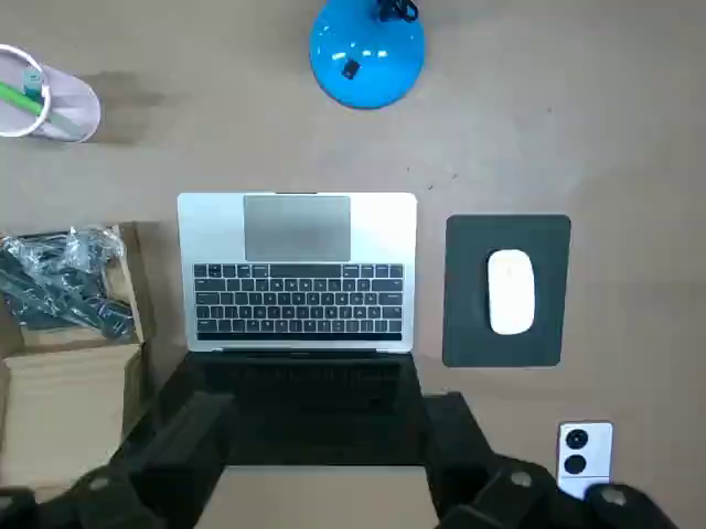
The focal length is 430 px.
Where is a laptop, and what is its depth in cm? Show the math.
Location: (295, 272)
Opposite edges: (182, 273), (414, 273)
Apparent size = 414 - 182 = 232 px
Actual size ~ 30.5 cm
Depth = focal length * actual size / apparent size = 430 * 30.5 / 232 = 56.5 cm
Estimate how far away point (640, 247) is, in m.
0.56
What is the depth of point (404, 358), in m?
0.57
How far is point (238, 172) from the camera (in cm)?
54.4
